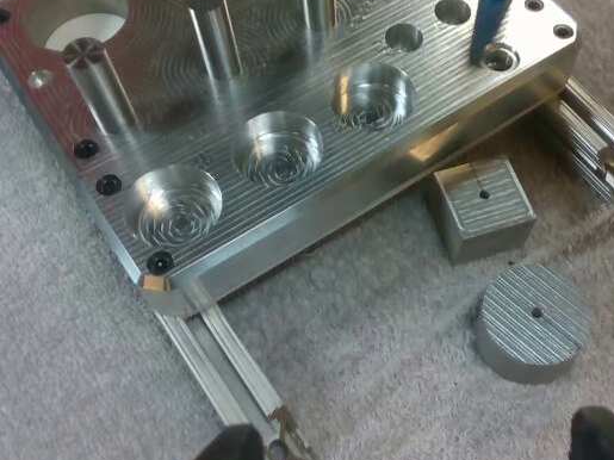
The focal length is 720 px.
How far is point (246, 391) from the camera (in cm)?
31.1
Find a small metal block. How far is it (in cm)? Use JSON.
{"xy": [483, 213], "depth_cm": 34.6}
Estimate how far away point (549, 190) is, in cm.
38.9
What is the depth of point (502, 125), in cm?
37.6
